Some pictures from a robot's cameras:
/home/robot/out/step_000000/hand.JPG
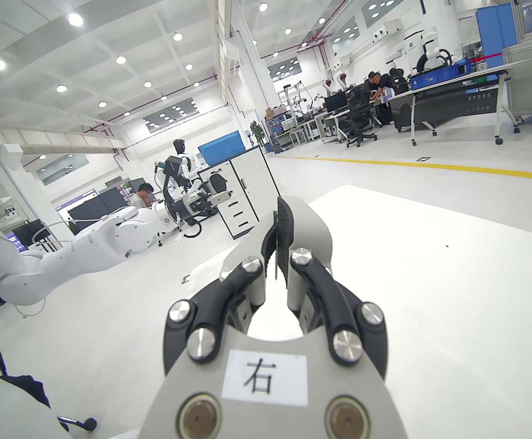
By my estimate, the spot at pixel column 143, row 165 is 611cm from the camera.
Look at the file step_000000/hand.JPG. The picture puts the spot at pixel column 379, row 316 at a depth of 7cm.
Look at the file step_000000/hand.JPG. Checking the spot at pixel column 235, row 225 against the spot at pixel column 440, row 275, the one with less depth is the spot at pixel column 440, row 275.
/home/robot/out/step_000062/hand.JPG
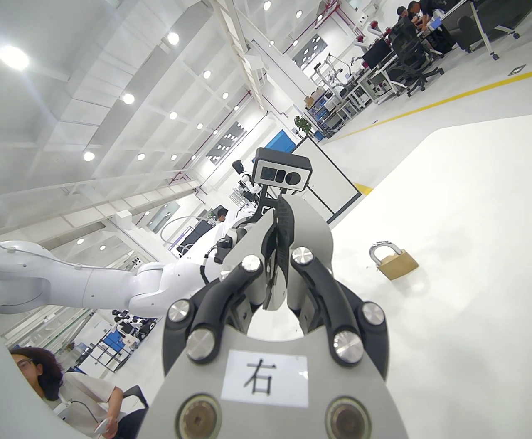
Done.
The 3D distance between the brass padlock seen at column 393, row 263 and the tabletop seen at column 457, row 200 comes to 14cm.
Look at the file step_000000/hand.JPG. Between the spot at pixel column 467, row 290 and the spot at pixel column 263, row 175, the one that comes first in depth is the spot at pixel column 467, row 290.
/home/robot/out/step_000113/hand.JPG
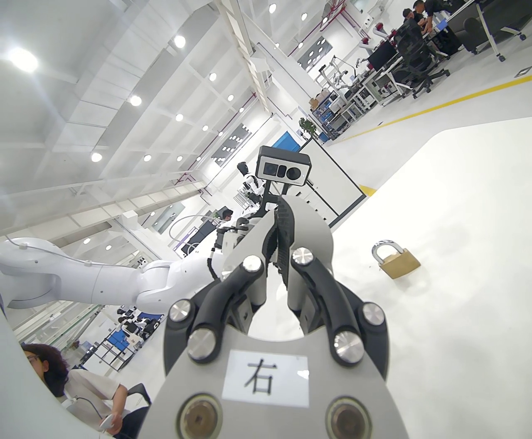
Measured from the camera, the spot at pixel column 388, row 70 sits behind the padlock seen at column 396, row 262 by 324cm.
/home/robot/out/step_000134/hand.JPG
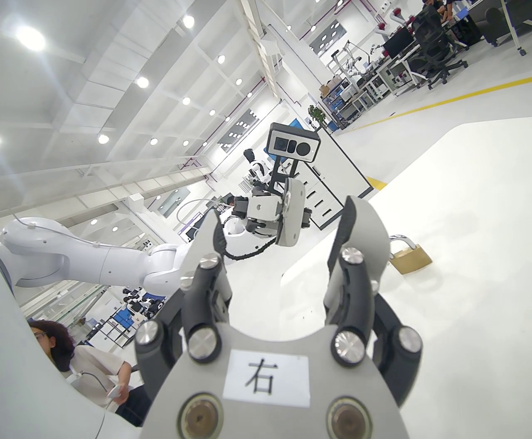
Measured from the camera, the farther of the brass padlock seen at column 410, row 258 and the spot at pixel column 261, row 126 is the spot at pixel column 261, row 126.
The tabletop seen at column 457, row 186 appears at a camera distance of 31cm.
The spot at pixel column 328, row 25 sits 497cm from the camera.
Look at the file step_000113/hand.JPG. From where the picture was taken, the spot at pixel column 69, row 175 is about 338cm away.
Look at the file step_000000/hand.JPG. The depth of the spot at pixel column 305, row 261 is 8cm.
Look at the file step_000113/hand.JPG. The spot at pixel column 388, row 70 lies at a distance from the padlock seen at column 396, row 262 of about 465cm.
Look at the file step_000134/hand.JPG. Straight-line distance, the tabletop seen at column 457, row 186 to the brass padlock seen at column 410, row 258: 16cm.
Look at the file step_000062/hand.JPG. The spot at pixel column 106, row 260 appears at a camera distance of 469cm.
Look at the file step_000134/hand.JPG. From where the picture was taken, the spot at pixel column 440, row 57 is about 289cm away.
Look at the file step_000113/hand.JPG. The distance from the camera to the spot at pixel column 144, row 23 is 254cm.
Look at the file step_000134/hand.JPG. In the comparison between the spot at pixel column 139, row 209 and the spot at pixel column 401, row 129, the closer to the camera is the spot at pixel column 401, row 129.
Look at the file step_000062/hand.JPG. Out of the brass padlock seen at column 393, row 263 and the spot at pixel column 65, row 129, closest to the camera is the brass padlock seen at column 393, row 263.
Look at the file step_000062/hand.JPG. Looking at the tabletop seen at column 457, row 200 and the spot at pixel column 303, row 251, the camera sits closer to the spot at pixel column 303, row 251.
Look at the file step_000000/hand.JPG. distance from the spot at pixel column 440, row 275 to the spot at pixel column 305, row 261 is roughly 30cm
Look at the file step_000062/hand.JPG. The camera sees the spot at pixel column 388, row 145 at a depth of 256cm.
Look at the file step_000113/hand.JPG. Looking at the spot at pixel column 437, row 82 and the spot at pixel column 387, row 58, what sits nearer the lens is the spot at pixel column 437, row 82.
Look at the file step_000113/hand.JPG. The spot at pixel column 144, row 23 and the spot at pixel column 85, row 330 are 566cm apart.
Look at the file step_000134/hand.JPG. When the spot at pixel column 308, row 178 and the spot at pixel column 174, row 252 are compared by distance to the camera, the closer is the spot at pixel column 174, row 252.
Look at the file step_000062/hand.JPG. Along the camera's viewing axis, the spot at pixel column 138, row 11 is 244cm out.
